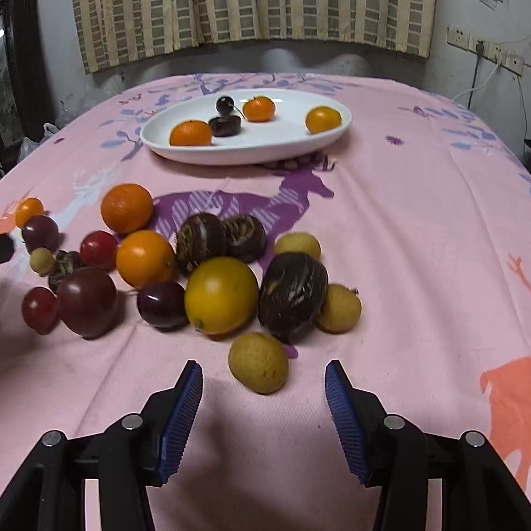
If this image were displayed mirrored, would the part of the pink deer-print cloth at 484,329 show up on the left or right half? -> left
Scanning upward from the bottom edge of the image, which of the yellow fruit at 222,289 or the small orange fruit at 126,204 do you hit last? -> the small orange fruit
Looking at a see-through print of this image from the printed side, is the yellow fruit at 222,289 to the left or right of the dark brown fruit at 88,295? -> right
From the camera's view, a person staring at the yellow fruit at 222,289 hears 'look at the dark brown fruit at 88,295'. Which way do they turn, left or right? -> left
